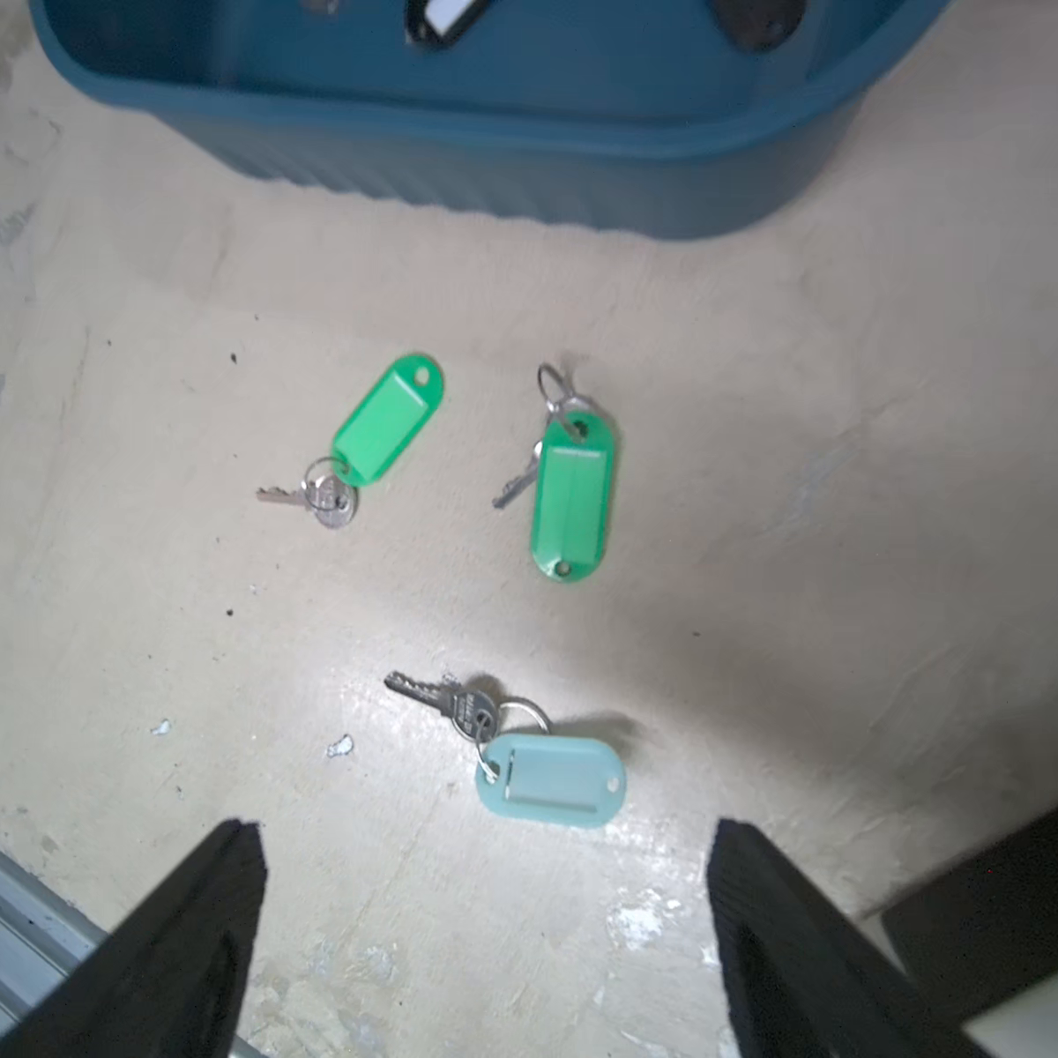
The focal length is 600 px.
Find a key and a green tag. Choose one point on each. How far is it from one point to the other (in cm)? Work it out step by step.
Key: at (467, 707), depth ≈ 19.2 cm
Green tag: at (402, 402), depth ≈ 20.3 cm
Gap across the image ≈ 9.7 cm
Depth gap = 20.3 − 19.2 = 1.1 cm
Total distance = √(gap across the image² + depth gap²) = √(9.7² + 1.1²) = 9.8 cm
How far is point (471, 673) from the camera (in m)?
0.195
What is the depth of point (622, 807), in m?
0.178
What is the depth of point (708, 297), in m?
0.176
